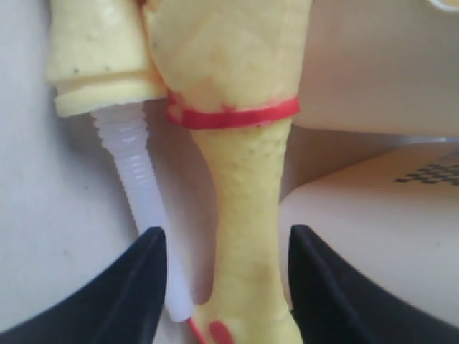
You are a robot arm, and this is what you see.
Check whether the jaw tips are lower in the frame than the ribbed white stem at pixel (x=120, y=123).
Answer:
Yes.
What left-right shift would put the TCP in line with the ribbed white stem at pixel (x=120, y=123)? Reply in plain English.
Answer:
Measured sideways from the fingers, the position of the ribbed white stem at pixel (x=120, y=123) is 1.4 inches left.
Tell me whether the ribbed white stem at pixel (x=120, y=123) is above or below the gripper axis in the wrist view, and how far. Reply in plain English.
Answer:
In the tool frame, the up-or-down offset from the tool line to the ribbed white stem at pixel (x=120, y=123) is 1.6 inches up.
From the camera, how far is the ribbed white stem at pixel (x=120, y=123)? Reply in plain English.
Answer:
In camera coordinates, the ribbed white stem at pixel (x=120, y=123) has a depth of 4.8 inches.
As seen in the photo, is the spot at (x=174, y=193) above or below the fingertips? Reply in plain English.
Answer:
In the photo, the spot at (x=174, y=193) is above the fingertips.
